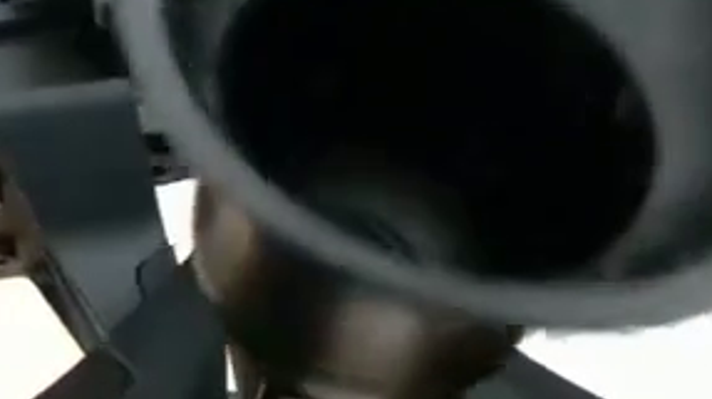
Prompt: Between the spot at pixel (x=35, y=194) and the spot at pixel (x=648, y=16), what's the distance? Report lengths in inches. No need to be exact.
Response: It comes to 3 in.

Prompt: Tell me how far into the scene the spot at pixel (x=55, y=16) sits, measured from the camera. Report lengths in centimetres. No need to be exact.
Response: That's 12 cm.

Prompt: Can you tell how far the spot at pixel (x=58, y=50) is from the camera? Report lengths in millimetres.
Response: 114 mm, roughly.

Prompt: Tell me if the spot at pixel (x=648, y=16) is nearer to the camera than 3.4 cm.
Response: No

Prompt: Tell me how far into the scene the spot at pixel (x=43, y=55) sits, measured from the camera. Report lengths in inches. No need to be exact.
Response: About 4 in from the camera.

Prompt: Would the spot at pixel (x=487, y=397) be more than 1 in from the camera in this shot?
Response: Yes

